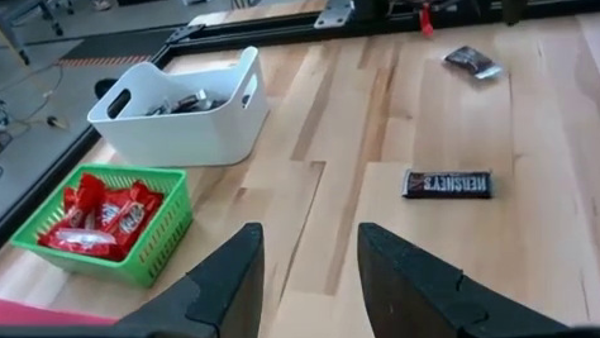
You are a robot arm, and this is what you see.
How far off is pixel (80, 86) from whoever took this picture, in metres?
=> 3.042 m
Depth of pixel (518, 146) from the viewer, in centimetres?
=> 39.9 cm
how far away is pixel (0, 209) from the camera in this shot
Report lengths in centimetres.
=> 204.7 cm
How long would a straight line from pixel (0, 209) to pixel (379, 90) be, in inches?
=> 90.1 in
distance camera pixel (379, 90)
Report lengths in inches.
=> 20.3 in
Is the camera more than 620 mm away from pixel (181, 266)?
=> nope
